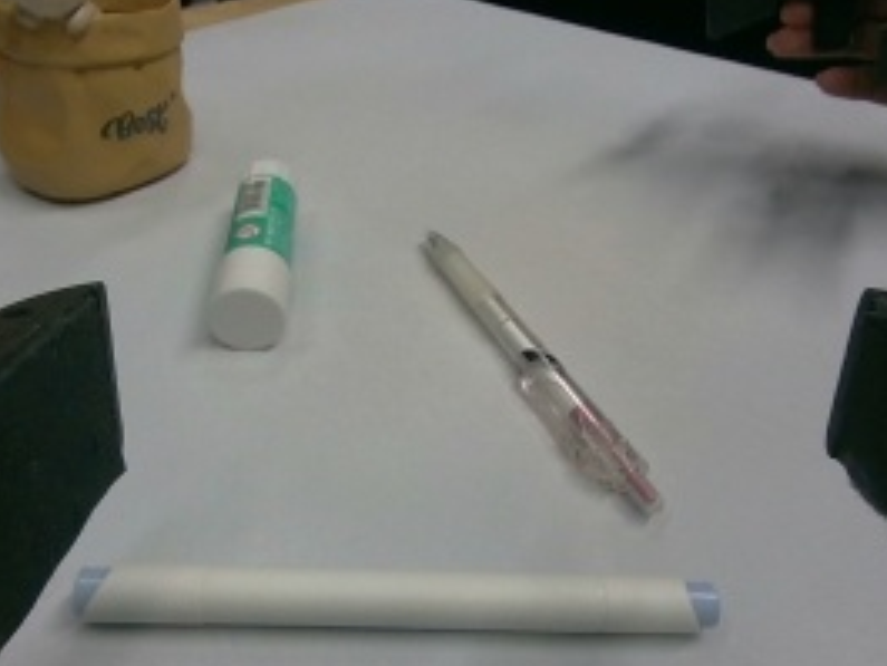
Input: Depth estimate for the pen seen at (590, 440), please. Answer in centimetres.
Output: That's 21.2 centimetres.
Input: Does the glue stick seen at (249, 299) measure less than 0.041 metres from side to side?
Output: yep
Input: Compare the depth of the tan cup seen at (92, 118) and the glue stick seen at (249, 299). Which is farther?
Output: The farther one is the tan cup.
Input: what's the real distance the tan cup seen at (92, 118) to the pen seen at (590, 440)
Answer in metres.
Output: 0.227 metres or so.
